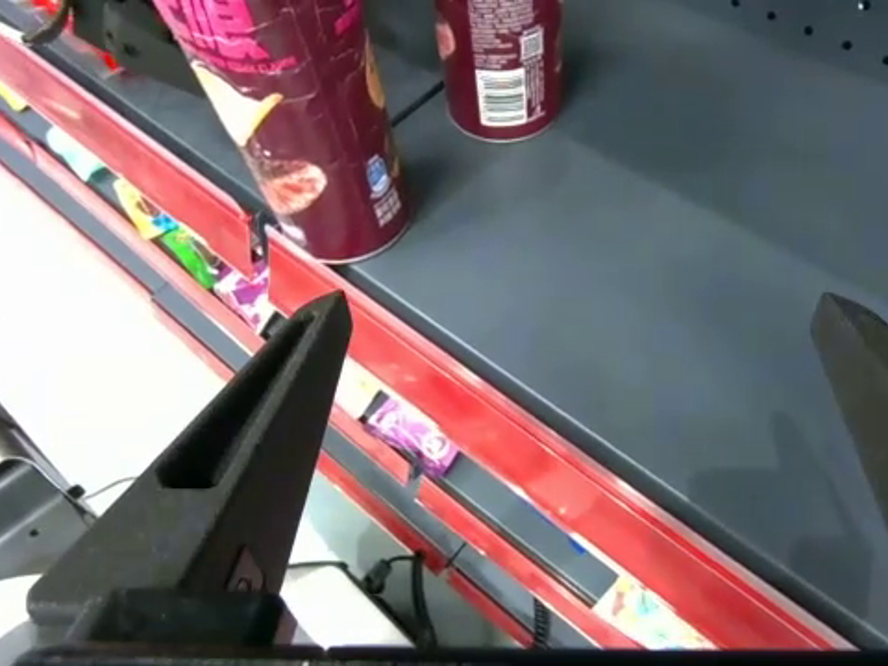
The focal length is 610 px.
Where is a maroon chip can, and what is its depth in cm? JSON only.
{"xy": [278, 52], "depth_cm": 19.0}
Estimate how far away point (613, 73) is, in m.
0.365
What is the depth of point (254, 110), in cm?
20.7
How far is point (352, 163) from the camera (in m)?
0.241
